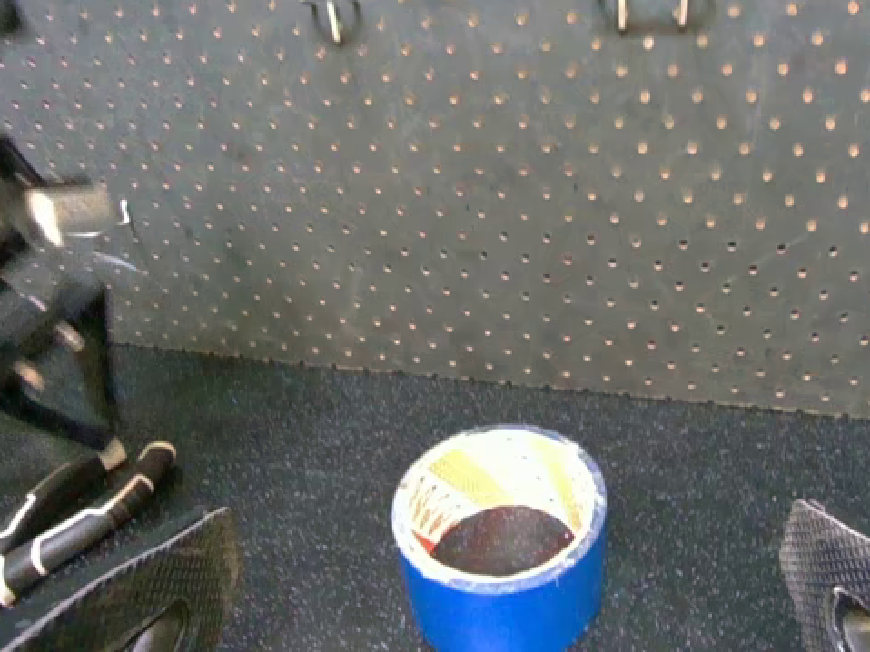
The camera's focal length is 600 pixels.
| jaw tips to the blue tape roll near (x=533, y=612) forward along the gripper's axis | 7 centimetres |
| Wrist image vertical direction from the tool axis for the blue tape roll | down |
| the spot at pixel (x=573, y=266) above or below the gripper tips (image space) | above |
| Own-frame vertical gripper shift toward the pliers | down |
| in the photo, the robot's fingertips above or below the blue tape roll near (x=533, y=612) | above |
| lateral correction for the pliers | left |
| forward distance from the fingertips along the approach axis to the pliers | 12 centimetres |
